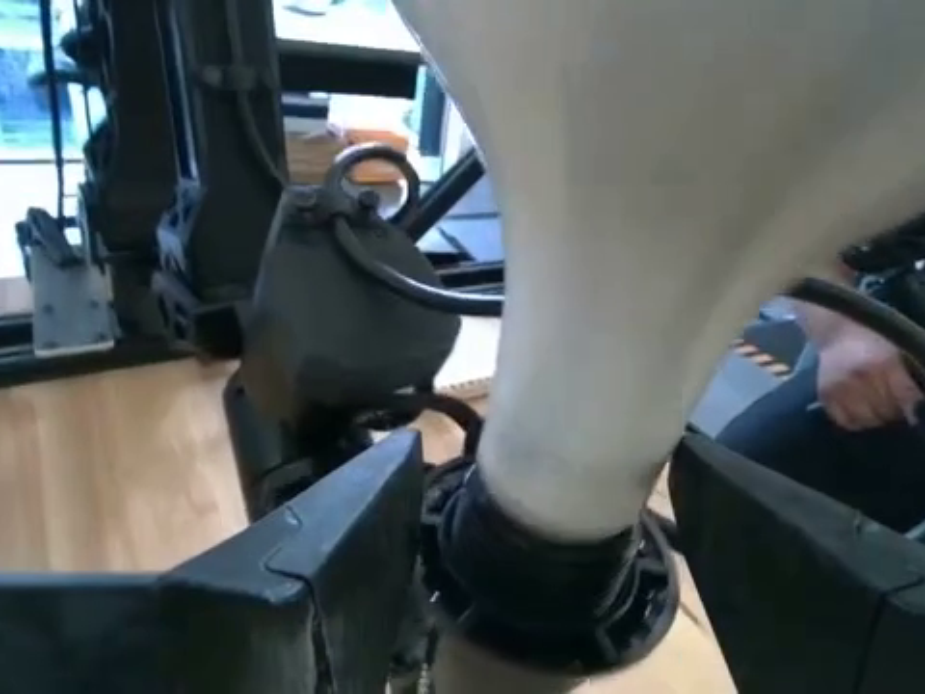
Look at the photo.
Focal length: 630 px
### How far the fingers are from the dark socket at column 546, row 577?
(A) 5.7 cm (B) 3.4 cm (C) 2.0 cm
C

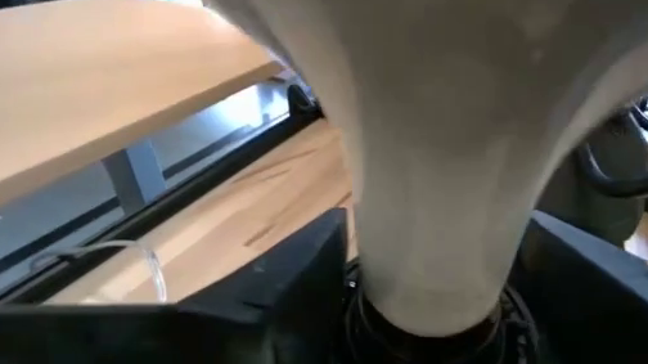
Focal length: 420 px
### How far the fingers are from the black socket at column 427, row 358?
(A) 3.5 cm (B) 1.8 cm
A

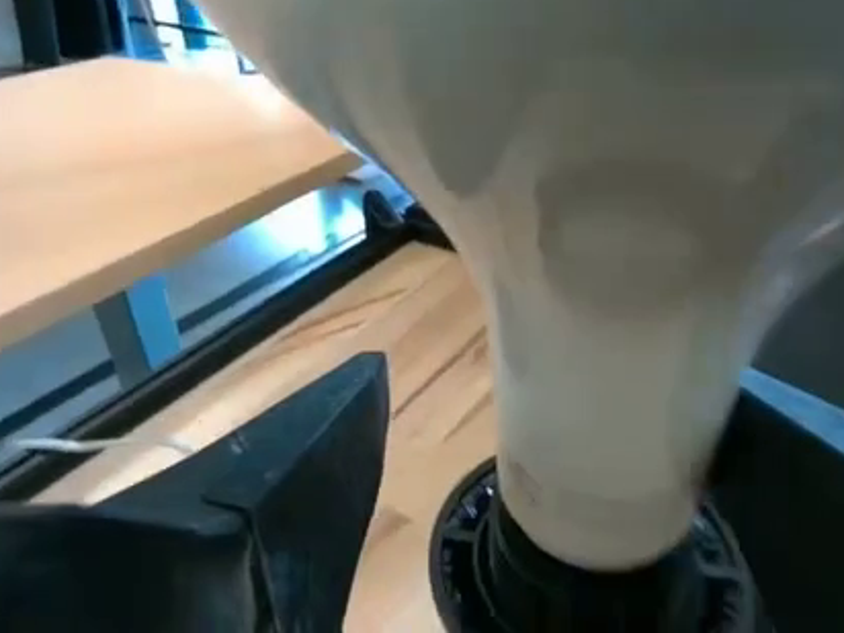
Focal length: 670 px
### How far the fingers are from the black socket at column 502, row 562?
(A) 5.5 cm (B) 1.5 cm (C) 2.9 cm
C

